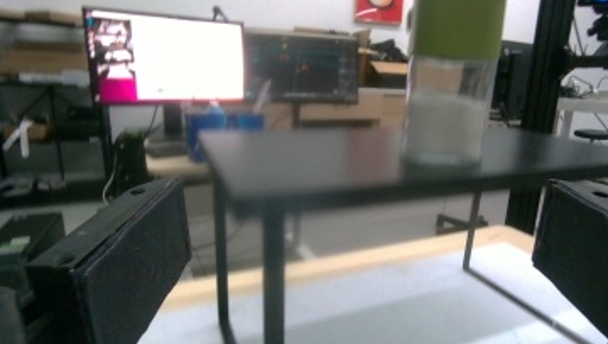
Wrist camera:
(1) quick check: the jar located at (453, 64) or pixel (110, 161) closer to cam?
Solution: the jar located at (453, 64)
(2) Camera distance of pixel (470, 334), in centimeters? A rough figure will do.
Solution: 40 centimeters
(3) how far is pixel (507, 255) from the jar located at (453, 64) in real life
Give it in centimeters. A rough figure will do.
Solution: 46 centimeters
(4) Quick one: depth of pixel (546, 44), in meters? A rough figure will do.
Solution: 1.19 meters
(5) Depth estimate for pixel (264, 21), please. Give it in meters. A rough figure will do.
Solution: 2.95 meters
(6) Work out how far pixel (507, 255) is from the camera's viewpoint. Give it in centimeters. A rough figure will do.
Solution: 58 centimeters
